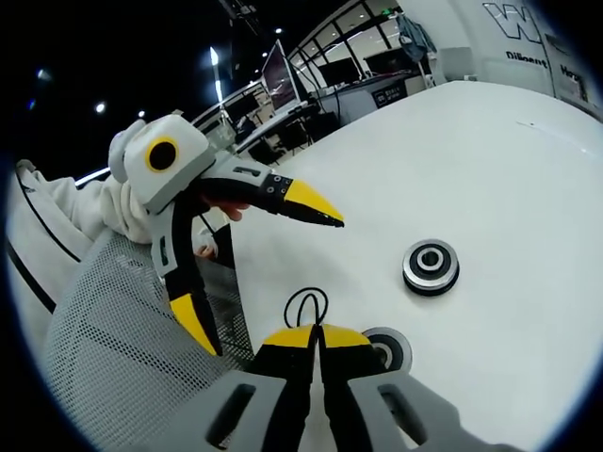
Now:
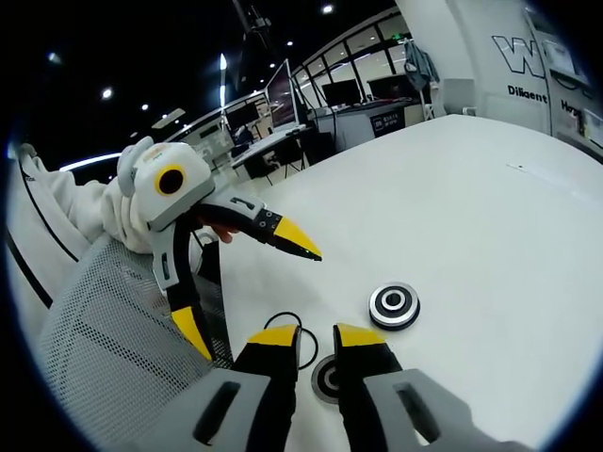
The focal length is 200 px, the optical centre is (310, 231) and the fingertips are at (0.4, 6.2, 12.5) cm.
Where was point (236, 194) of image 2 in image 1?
[238, 163]
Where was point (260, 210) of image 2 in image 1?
[267, 175]
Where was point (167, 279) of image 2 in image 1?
[165, 265]
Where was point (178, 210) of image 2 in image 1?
[175, 188]
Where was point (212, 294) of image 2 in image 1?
[225, 279]
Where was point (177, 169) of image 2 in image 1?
[168, 141]
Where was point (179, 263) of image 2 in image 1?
[179, 246]
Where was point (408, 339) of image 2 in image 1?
[450, 305]
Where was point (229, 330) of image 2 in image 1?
[246, 317]
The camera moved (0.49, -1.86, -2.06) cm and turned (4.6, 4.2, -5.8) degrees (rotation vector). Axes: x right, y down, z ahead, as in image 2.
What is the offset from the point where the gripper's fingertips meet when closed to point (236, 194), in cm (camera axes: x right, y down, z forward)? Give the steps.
Match in image 1: (238, 163)
Lens distortion: too large to triangulate
Estimated depth ≈ 18.7 cm
Right of the camera ≈ -7.4 cm
Down from the camera ≈ -3.7 cm
From the fingertips = (right, down, depth) - fingertips = (-7.4, -3.7, 18.7) - (0.4, 6.2, 12.5) = (-7.8, -9.9, 6.2) cm
If I closed now, would that point be between the fingertips? no
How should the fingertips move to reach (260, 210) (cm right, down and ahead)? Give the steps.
Match in image 1: (267, 175)
Lens distortion: too large to triangulate
Estimated depth ≈ 18.1 cm
Right of the camera = (x - centre x) · depth / focal length = (260 - 310) · 18.1 / 200 = -4.5 cm
Down from the camera = (y - centre y) · depth / focal length = (210 - 231) · 18.1 / 200 = -1.9 cm
From the fingertips = (right, down, depth) - fingertips = (-4.5, -1.9, 18.1) - (0.4, 6.2, 12.5) = (-4.9, -8.1, 5.6) cm
If I closed now, would that point be between the fingertips? no
